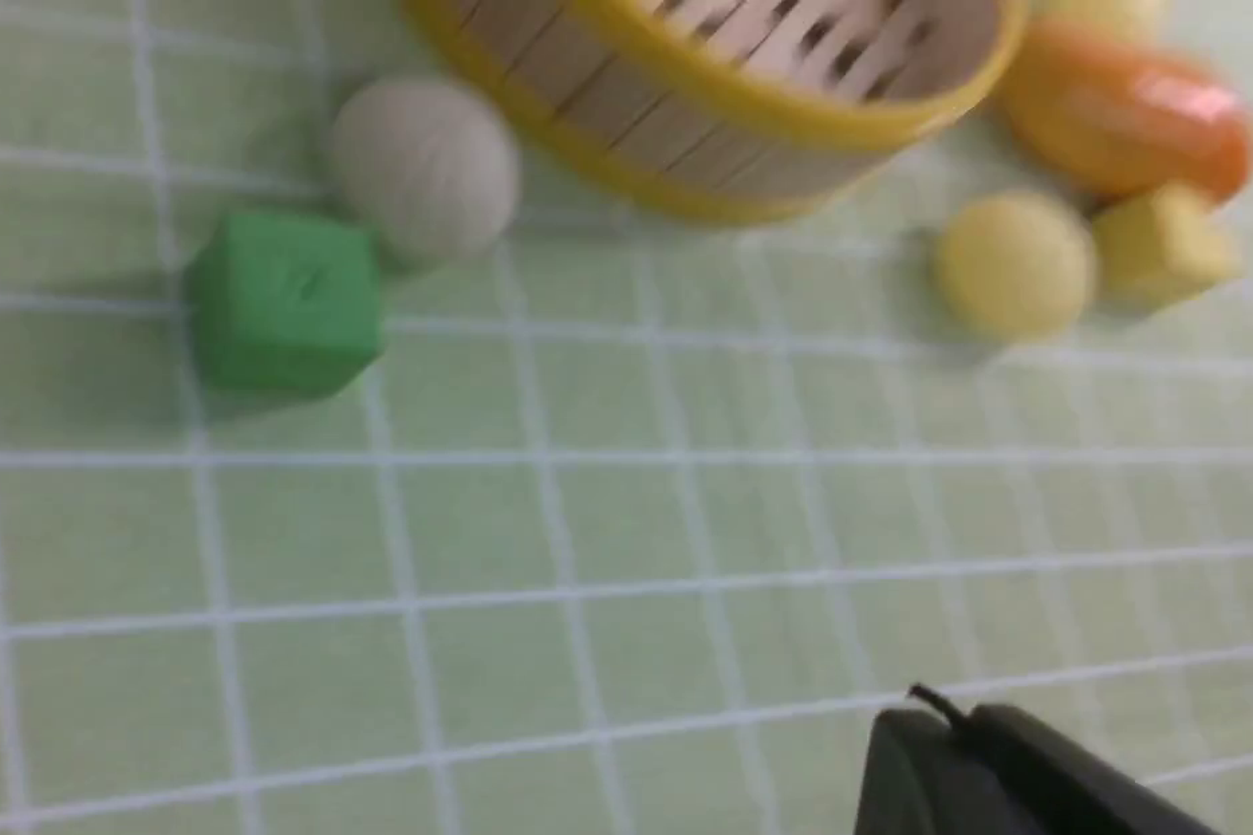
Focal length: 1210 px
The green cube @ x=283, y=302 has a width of 4.5 centimetres.
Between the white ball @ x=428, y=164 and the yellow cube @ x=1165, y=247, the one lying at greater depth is the yellow cube.
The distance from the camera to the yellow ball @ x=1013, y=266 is 44.9 centimetres.
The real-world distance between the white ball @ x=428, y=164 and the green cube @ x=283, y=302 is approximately 7.2 centimetres.
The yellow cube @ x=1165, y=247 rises 4.4 centimetres from the table.
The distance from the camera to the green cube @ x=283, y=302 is 28.4 centimetres.
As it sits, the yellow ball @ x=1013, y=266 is 3.8 centimetres tall.
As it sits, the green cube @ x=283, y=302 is 3.4 centimetres tall.
